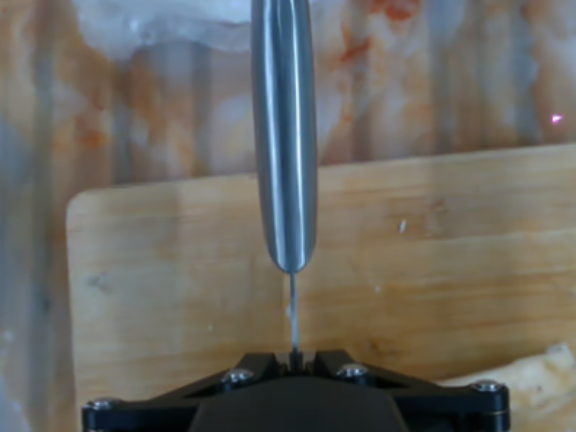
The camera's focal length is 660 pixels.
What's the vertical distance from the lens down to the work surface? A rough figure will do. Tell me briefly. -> The camera is 32 centimetres above the work surface.
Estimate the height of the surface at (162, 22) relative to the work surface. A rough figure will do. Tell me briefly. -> The surface at (162, 22) is 3 centimetres above the work surface.
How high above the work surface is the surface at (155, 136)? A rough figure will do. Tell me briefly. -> The surface at (155, 136) is 0 centimetres above the work surface.
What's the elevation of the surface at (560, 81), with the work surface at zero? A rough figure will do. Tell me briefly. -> Relative to the work surface, the height of the surface at (560, 81) is 0 centimetres.
